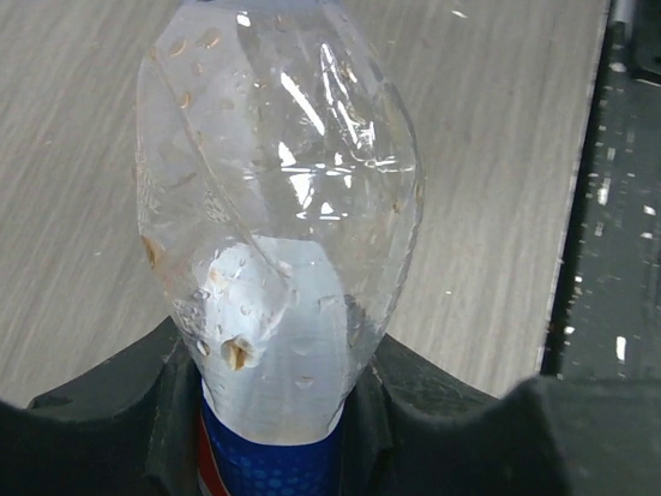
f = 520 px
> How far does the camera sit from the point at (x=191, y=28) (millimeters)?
Its depth is about 83 mm.
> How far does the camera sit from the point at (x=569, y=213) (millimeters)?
Its depth is about 325 mm.
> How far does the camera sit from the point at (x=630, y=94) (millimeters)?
Its depth is about 356 mm.
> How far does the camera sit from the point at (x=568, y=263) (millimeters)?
Its depth is about 316 mm.
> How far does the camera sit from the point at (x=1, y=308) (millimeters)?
Its depth is about 263 mm.
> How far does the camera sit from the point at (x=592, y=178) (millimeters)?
Its depth is about 334 mm.
